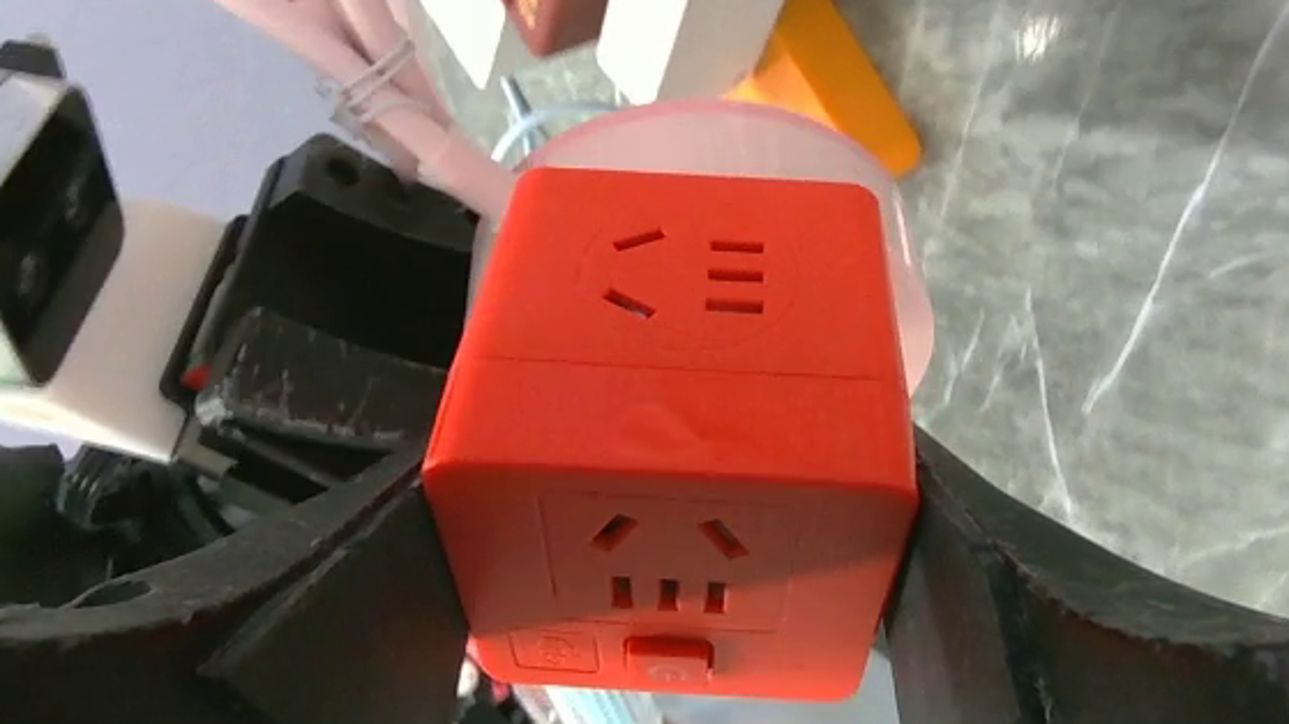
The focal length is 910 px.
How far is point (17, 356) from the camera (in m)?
0.156
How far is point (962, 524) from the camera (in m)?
0.092
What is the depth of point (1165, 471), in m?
0.304
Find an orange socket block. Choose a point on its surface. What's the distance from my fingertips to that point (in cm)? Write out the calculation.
Where the fingertips would meet: at (678, 424), depth ≈ 14.9 cm
Orange socket block: at (672, 464), depth ≈ 10.2 cm
Forward = object depth - fingertip depth = 10.2 - 14.9 = -4.7 cm
Right of the fingertips ≈ 0.1 cm
Down from the fingertips ≈ -0.1 cm
Straight-line distance = sqrt(forward^2 + right^2 + down^2) = sqrt((-4.7)^2 + 0.1^2 + (-0.1)^2) = 4.7 cm
